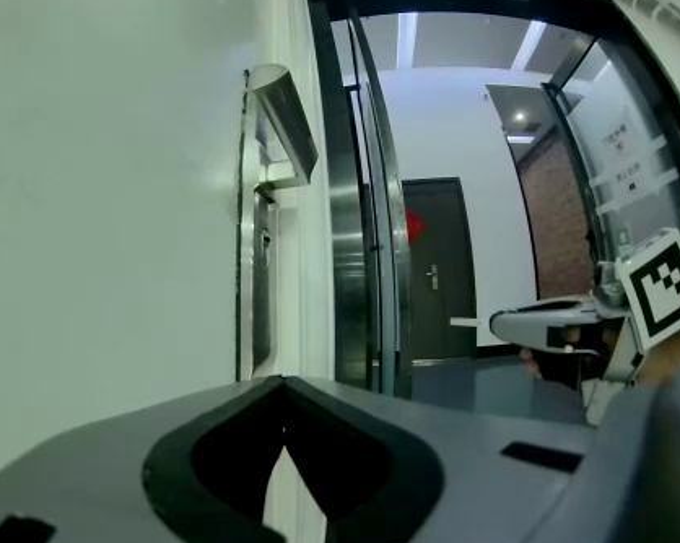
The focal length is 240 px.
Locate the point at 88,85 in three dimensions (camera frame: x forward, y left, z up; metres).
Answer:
(0.053, 0.104, 0.082)

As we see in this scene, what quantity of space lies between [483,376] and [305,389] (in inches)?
135.88

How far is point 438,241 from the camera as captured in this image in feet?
10.87

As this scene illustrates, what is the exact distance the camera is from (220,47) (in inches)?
6.15

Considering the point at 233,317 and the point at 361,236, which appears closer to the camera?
the point at 233,317

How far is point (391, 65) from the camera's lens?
11.381 feet

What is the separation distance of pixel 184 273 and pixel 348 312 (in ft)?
1.54

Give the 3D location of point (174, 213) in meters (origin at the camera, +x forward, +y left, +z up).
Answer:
(0.119, 0.096, 0.034)

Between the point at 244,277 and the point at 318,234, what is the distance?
0.525 feet

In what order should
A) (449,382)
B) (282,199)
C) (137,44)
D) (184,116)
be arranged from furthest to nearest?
(449,382) > (282,199) > (184,116) > (137,44)

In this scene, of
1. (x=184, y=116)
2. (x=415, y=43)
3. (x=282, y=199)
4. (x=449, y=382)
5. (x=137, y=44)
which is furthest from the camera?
(x=415, y=43)

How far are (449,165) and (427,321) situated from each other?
2.22 metres

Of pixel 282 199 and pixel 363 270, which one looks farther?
pixel 363 270

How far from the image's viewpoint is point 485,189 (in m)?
3.35

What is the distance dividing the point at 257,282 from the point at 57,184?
17.2 cm

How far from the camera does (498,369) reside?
291.9 centimetres

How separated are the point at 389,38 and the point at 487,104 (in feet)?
6.29

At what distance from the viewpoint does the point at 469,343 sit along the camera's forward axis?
3209 millimetres

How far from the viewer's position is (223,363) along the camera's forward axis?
168 mm

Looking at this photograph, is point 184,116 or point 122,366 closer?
point 122,366

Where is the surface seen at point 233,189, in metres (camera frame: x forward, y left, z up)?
(0.191, 0.090, 0.072)

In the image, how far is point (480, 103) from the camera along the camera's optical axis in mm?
3425

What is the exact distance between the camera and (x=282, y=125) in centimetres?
14.4
